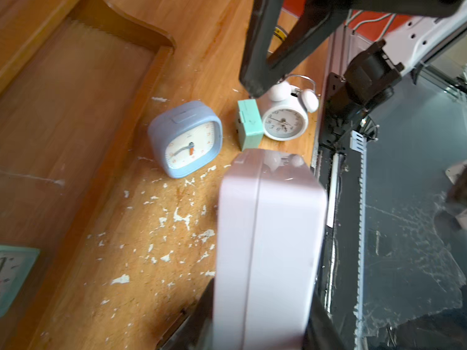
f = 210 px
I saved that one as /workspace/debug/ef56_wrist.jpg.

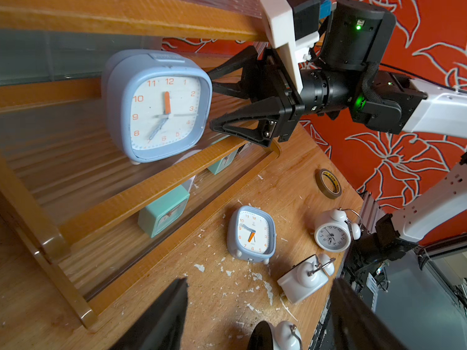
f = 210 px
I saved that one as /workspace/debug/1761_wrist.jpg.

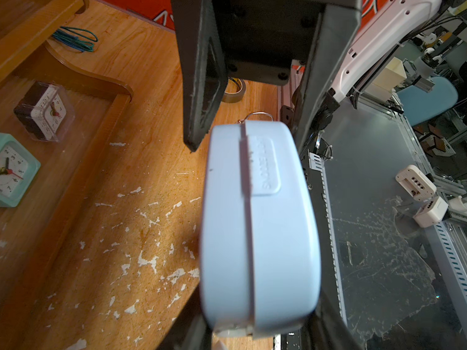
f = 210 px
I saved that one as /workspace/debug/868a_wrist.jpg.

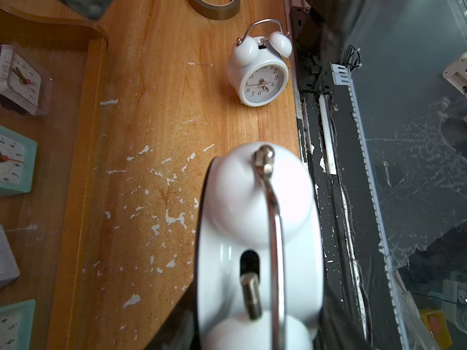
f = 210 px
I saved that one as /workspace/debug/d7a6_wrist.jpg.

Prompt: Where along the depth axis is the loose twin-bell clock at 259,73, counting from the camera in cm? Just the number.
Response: 29.0

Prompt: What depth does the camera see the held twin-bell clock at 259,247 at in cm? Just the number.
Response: 6.4

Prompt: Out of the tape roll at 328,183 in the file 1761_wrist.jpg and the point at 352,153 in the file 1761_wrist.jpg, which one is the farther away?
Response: point at 352,153 in the file 1761_wrist.jpg

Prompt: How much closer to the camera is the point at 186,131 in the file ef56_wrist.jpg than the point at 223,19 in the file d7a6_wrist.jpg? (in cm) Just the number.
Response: 14.0

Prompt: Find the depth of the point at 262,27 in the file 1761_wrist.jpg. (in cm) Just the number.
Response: 19.7

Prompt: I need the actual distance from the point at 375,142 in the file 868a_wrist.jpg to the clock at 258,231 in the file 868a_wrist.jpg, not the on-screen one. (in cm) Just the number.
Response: 70.3

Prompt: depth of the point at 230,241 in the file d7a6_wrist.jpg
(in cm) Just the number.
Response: 6.7

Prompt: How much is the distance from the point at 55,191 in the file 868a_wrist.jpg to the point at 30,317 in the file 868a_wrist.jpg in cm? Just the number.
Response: 13.7

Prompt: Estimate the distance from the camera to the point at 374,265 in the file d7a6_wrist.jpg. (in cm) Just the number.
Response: 28.9

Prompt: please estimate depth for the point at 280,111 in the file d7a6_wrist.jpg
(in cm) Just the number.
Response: 34.9

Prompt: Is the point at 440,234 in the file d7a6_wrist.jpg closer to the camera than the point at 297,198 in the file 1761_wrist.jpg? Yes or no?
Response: yes

